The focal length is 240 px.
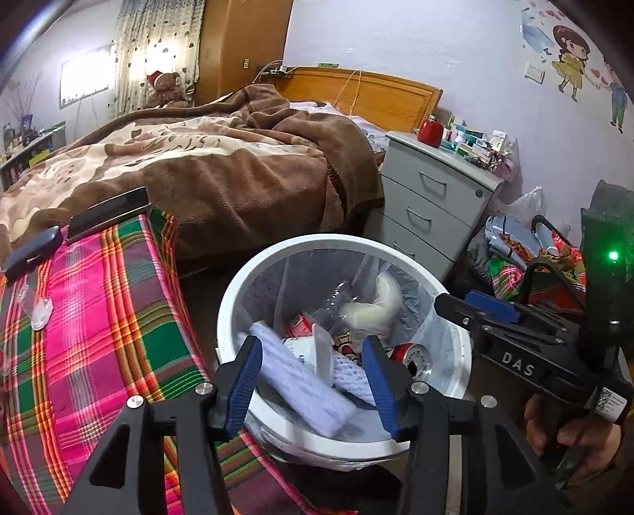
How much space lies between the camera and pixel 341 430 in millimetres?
163

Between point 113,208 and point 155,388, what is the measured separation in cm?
30.3

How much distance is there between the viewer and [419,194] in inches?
27.78

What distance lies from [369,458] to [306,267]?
0.218 meters

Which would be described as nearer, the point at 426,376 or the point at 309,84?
the point at 426,376

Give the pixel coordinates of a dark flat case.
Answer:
(106,214)

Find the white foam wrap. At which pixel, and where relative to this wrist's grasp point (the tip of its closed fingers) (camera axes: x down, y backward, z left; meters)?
(300, 376), offset (0.048, -0.065, 0.011)

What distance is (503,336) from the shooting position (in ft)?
0.322

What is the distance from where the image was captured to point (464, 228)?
634mm

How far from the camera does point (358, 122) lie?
82.3cm

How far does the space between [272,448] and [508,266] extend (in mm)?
498

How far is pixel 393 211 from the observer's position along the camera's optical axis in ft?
2.658

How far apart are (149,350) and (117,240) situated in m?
0.182

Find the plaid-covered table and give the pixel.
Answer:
(99, 317)

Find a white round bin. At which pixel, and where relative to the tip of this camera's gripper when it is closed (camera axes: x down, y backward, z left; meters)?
[253,277], offset (-0.035, -0.105, 0.059)

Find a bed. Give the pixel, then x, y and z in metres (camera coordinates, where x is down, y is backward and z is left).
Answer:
(197, 166), at (-0.276, -0.512, 0.289)

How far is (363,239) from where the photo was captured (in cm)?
29.2

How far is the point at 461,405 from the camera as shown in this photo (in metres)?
0.067

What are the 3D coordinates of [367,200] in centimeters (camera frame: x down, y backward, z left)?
(-26.7, -79.4, -18.3)

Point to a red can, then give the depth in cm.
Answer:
[412, 356], 23.7 cm

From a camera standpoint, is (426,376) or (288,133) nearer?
(426,376)

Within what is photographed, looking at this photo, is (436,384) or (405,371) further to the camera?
(436,384)

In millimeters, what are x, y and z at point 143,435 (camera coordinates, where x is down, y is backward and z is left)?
(49, -49, 53)
